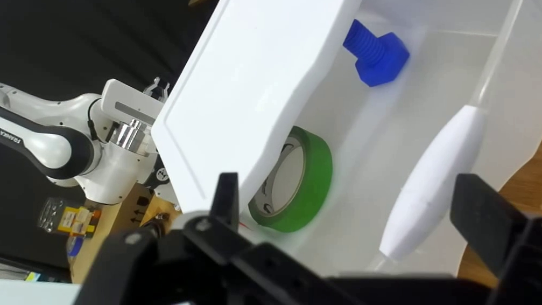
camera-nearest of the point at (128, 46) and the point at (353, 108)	the point at (353, 108)
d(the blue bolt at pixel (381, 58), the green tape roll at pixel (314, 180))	121 millimetres
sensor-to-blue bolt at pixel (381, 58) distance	335 millimetres
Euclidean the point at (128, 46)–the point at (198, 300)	2148 millimetres
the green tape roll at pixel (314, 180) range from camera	356 millimetres
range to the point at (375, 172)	335 millimetres
